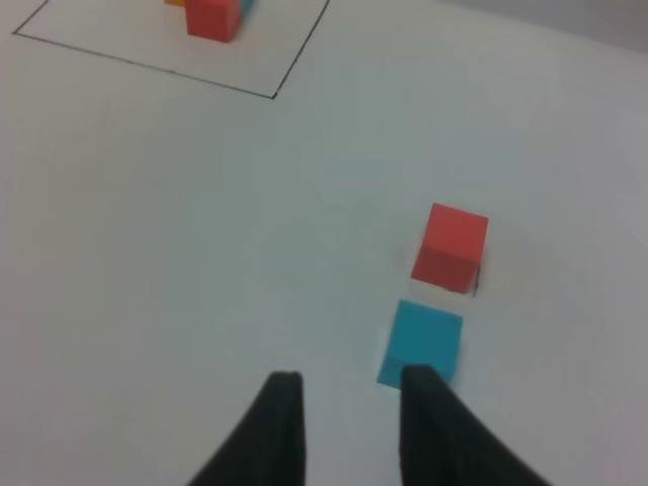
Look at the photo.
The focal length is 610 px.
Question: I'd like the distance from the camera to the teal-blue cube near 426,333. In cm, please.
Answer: approximately 36.6 centimeters

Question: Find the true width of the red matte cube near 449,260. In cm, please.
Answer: approximately 3.9 centimeters

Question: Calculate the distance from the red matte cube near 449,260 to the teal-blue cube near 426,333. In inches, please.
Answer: approximately 2.6 inches

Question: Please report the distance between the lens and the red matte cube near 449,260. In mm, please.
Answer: approximately 410 millimeters

